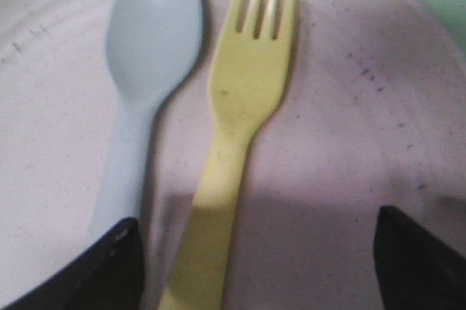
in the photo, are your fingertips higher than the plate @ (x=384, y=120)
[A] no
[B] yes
A
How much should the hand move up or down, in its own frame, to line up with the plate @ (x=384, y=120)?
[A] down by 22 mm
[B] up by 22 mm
B
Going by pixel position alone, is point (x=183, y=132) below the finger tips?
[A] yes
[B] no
B
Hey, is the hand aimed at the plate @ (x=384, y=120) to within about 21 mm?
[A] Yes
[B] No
B
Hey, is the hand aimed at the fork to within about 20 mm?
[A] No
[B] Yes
A
